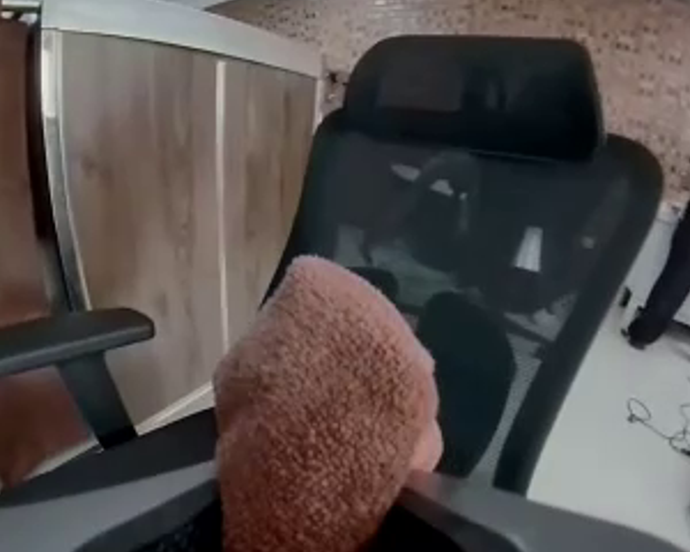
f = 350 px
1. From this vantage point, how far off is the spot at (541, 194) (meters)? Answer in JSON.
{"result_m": 0.409}
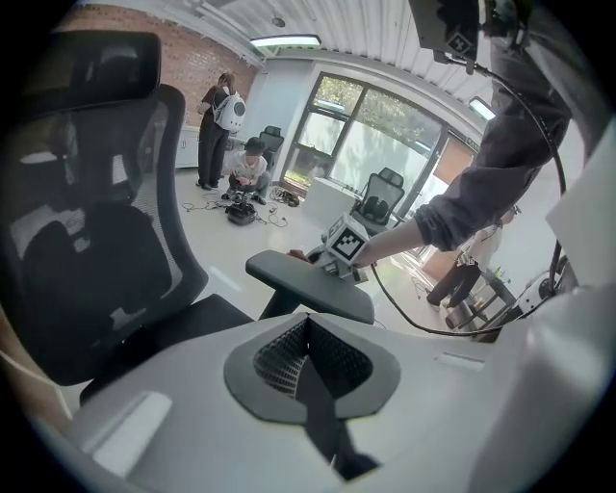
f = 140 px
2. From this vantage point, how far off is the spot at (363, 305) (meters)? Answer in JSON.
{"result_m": 0.224}
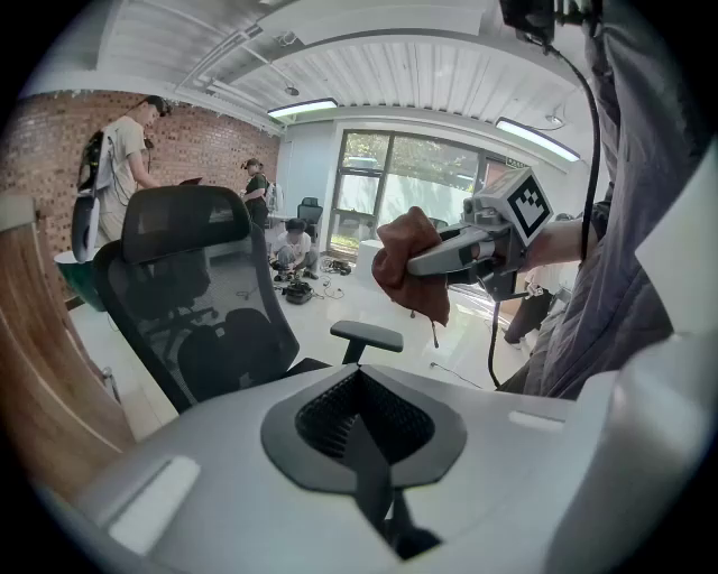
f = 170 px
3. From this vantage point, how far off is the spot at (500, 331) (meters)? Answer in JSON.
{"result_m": 1.867}
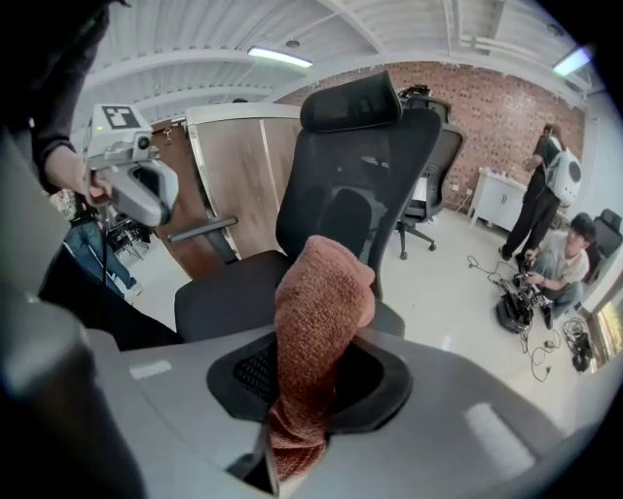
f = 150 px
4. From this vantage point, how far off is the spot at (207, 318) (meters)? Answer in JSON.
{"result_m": 0.342}
